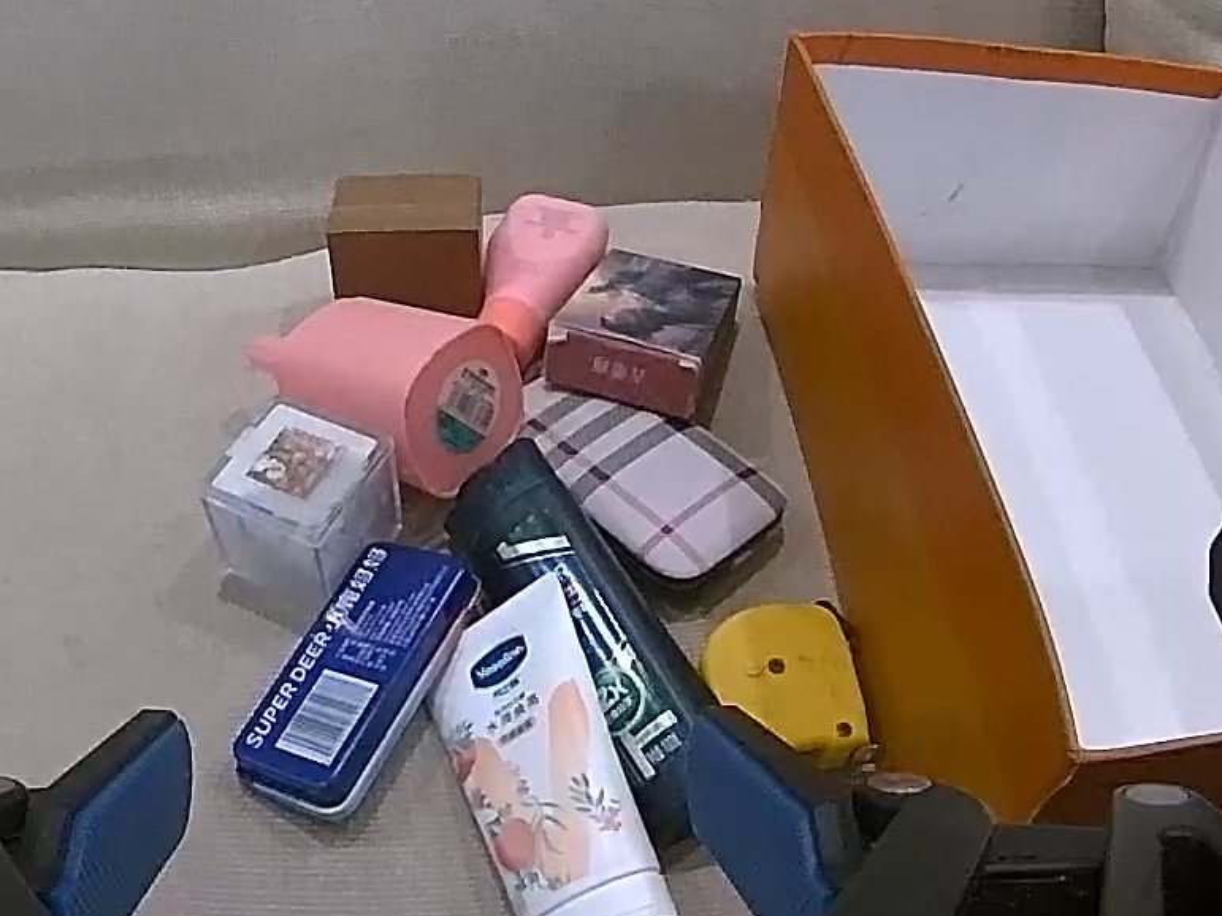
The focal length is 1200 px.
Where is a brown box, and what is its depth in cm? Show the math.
Location: (409, 244)
Edges: (327, 244), (482, 244)
Apparent size = 482 − 327 = 155 px
Physical size ≈ 5.6 cm
Distance = focal length × physical size / apparent size = 1200 × 5.6 / 155 = 43.4 cm
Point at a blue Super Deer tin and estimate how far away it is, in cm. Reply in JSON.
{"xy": [354, 685], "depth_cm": 34.2}
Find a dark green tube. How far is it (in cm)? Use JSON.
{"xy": [587, 599], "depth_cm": 34.6}
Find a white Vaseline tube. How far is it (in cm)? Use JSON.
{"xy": [560, 788], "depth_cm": 31.0}
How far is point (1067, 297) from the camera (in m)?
0.447
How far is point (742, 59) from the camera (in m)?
0.513
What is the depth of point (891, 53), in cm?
39.0
